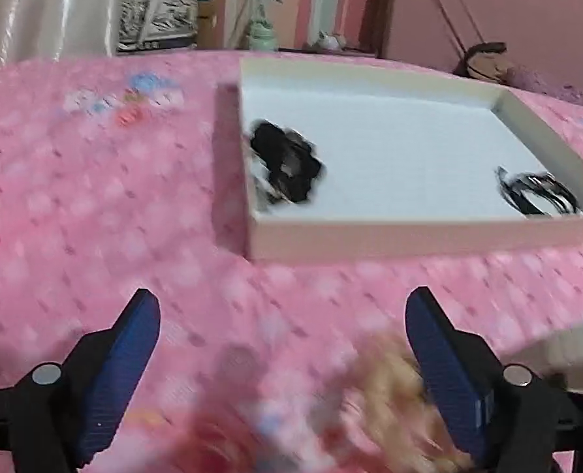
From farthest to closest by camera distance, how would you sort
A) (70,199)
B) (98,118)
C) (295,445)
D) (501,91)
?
(501,91) → (98,118) → (70,199) → (295,445)

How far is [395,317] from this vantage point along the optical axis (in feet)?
0.690

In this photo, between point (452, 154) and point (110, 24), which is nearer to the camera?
point (452, 154)

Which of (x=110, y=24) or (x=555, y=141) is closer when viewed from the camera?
(x=555, y=141)

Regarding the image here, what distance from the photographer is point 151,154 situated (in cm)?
28.5

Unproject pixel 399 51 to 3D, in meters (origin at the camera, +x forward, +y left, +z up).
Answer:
(1.192, -0.360, 0.598)

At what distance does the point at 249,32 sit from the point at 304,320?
4.082 feet

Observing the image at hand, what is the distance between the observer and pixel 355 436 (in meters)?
0.160

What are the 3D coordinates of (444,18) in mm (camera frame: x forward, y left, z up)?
(1135, -520, 713)

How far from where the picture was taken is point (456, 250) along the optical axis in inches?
9.61

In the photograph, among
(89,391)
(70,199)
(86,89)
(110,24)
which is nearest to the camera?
(89,391)

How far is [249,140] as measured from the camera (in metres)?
0.264

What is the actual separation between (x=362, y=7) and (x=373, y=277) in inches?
50.16

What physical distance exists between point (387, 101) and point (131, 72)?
0.278 m

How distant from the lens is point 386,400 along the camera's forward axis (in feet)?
0.563

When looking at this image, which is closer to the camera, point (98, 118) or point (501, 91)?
point (98, 118)

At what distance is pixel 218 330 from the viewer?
192 mm

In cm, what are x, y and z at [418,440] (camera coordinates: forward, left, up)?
(15.6, -5.6, -9.1)

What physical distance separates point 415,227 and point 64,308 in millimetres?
196

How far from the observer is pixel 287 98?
0.383 metres

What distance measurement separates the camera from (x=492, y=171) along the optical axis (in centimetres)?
33.5

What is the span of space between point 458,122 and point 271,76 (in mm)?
207

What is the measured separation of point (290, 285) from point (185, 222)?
0.077 m
